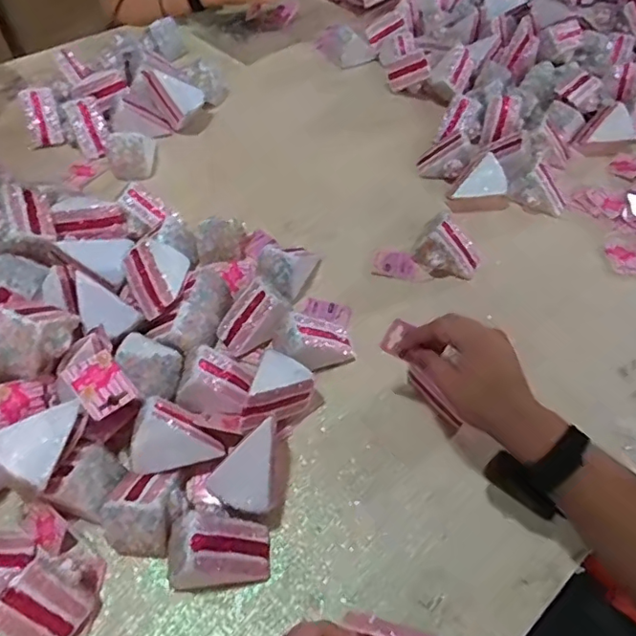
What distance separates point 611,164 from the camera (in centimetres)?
87.9

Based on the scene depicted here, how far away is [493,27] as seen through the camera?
0.99 metres

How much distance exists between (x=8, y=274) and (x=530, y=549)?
0.61 metres

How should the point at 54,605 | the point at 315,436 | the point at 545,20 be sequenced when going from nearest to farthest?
the point at 54,605 → the point at 315,436 → the point at 545,20

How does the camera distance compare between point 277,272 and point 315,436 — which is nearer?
point 315,436

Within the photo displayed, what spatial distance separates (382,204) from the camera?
814 mm

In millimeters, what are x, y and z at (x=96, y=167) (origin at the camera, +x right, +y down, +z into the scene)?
(-340, -233, 860)

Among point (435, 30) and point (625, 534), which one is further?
point (435, 30)

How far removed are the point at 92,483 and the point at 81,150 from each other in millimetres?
567

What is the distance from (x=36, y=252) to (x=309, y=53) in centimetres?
69.5

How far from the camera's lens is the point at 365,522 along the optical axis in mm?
565

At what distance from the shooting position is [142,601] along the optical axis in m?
0.52

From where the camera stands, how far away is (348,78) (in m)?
1.08

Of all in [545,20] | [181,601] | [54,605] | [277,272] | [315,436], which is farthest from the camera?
[545,20]

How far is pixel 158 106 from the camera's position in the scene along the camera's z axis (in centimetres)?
90.3

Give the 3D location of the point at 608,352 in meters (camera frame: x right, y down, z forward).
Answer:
(0.374, 0.044, 0.680)

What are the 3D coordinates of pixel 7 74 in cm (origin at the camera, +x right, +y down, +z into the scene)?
(-55.5, -43.9, 100.5)

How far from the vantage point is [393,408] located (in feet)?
2.10

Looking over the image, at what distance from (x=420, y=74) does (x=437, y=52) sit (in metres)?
0.08

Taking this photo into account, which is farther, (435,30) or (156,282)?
(435,30)

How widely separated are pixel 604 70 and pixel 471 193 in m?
0.43

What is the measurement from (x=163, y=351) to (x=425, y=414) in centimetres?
30.0

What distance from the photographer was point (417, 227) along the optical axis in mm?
819
